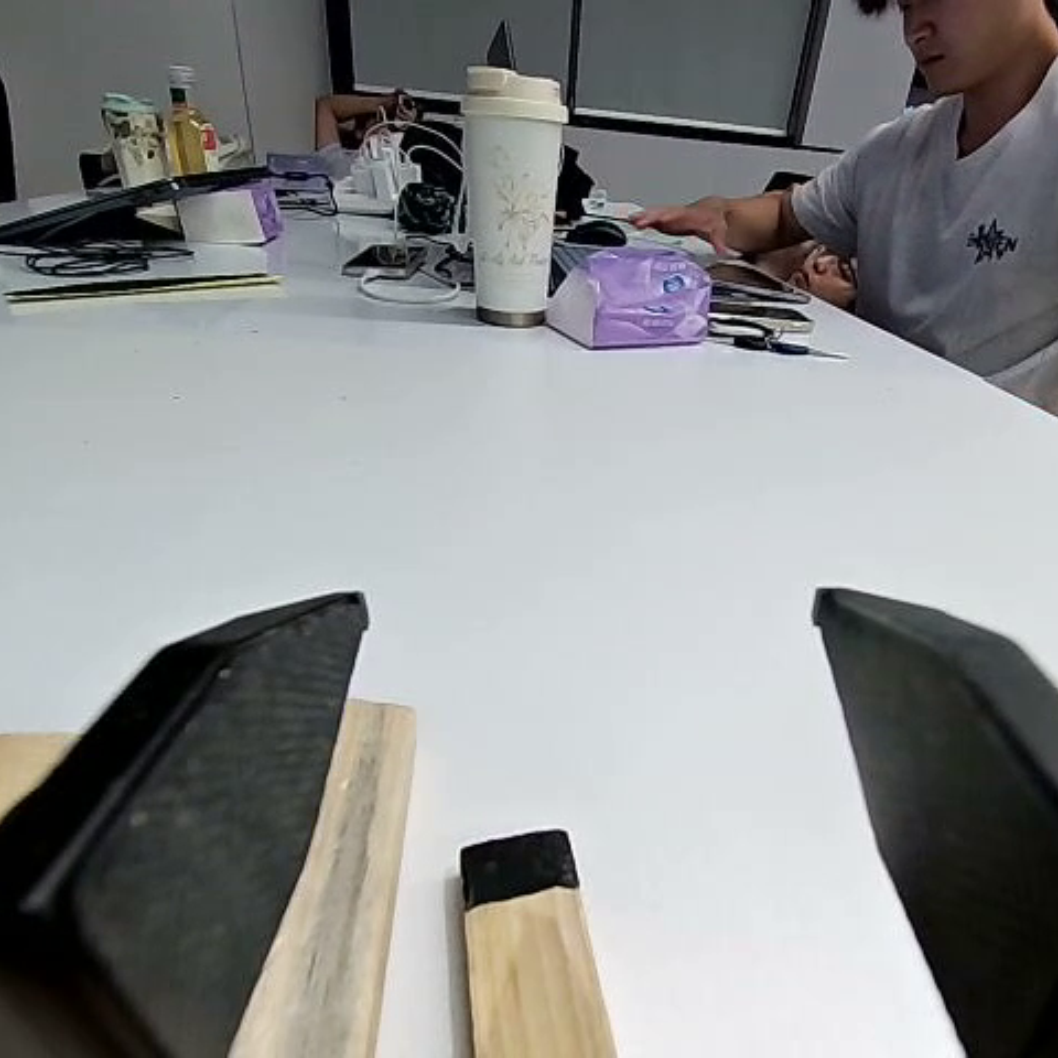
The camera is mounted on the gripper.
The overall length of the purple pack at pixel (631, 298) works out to 5 inches.
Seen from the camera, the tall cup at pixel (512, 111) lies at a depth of 20 inches.
